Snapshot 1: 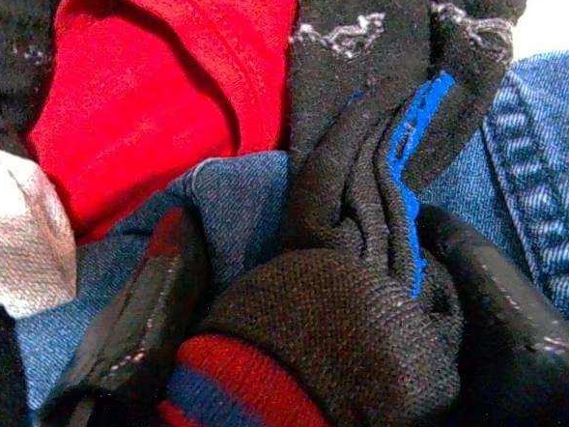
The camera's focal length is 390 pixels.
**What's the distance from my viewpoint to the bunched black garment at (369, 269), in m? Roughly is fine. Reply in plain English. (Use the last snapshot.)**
It's about 0.07 m away.

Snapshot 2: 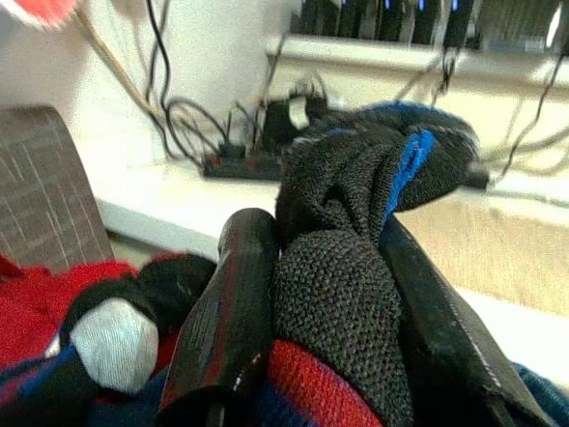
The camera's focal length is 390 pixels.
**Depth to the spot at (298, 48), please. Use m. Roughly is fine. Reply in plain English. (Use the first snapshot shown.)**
I'd estimate 0.11 m.

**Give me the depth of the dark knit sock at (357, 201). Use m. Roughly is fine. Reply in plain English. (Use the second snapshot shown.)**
The dark knit sock at (357, 201) sits about 0.07 m away.

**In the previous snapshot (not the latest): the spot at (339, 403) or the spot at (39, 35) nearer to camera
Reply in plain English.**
Pretty sure it's the spot at (339, 403).

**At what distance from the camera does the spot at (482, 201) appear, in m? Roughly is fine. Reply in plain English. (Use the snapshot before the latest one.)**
Depth: 0.10 m.

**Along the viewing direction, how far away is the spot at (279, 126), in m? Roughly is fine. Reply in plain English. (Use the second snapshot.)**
The spot at (279, 126) sits about 0.75 m away.

